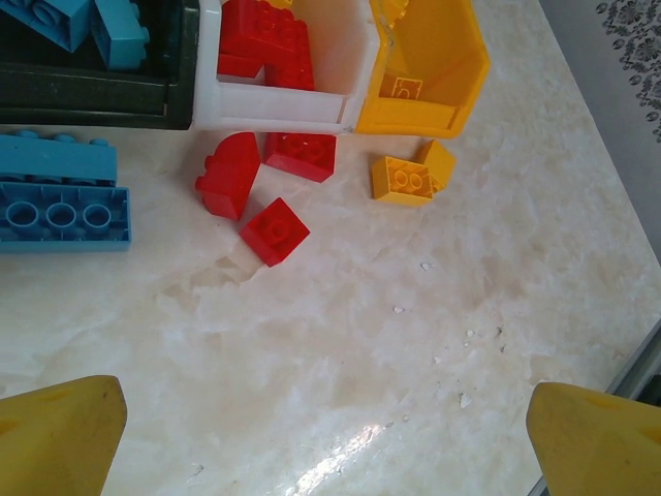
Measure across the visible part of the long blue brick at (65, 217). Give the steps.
Real size ≈ 3.3 cm
Edges: (65, 186), (65, 251)
Apparent size = 251 - 186 = 65 px
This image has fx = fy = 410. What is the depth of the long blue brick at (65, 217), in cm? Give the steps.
Distance from the camera = focal length · real size / apparent size = 410 · 3.3 / 65 = 20.8 cm
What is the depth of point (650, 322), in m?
0.528
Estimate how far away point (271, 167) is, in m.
0.297
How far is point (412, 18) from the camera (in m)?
0.384
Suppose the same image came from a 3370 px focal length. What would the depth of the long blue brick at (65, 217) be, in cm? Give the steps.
Distance from the camera = focal length · real size / apparent size = 3370 · 3.3 / 65 = 171.1 cm
